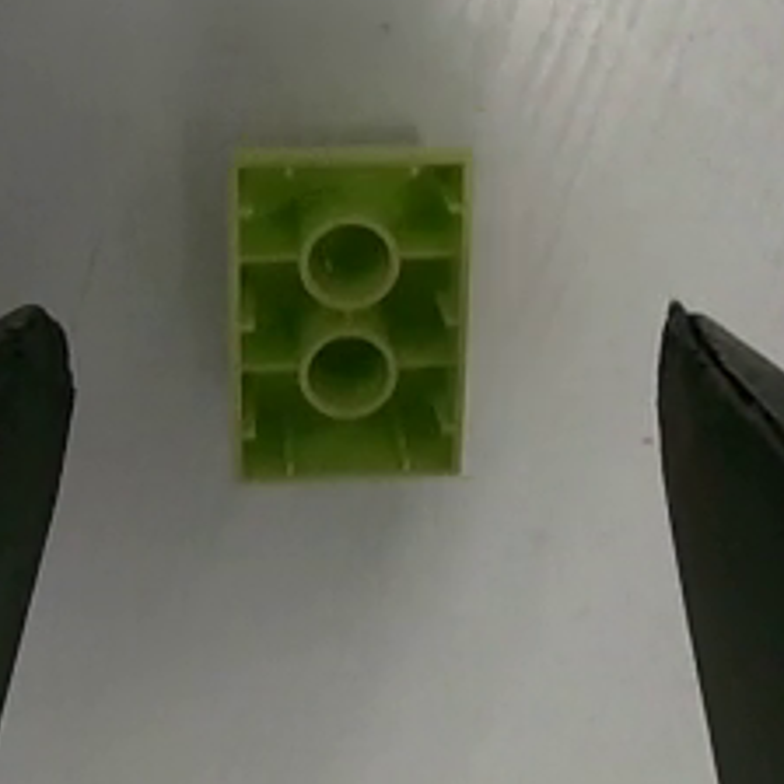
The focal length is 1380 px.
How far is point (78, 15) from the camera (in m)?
0.185
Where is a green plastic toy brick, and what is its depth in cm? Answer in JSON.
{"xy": [351, 246], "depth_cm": 18.4}
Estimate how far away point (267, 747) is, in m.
0.229
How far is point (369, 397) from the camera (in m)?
0.185
